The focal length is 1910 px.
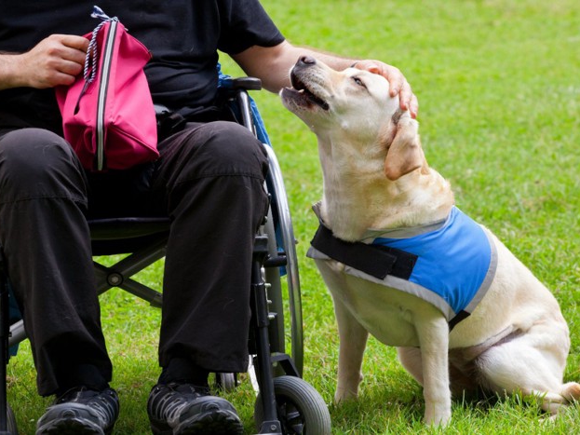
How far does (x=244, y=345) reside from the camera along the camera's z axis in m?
5.07

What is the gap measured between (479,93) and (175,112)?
1428 centimetres

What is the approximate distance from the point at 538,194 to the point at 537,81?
9202mm

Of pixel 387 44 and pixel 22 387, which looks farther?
pixel 387 44

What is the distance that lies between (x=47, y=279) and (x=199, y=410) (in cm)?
51

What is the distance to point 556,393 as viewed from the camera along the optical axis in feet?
20.6

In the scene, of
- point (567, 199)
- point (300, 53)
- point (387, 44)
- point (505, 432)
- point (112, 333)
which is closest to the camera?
point (505, 432)

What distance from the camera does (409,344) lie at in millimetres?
6326

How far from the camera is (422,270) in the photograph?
5.88 metres

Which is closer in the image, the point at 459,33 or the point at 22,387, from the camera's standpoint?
the point at 22,387

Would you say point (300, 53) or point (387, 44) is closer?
point (300, 53)

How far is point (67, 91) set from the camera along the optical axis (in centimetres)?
566

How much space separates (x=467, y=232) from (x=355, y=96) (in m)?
0.58

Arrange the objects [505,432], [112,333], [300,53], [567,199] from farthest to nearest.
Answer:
[567,199], [112,333], [300,53], [505,432]

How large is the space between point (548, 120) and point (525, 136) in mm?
1175

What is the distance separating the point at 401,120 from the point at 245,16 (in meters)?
1.07

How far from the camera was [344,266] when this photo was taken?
611 cm

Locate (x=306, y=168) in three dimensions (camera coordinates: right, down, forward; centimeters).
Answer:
(12, -37, 1416)

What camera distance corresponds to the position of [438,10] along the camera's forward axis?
32892 mm

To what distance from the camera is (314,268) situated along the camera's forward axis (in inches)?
389

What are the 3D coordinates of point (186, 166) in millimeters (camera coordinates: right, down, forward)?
(-289, -143, 5334)

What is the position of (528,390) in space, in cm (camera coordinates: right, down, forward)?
(79, 57, 631)

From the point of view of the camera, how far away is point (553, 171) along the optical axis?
43.6 ft
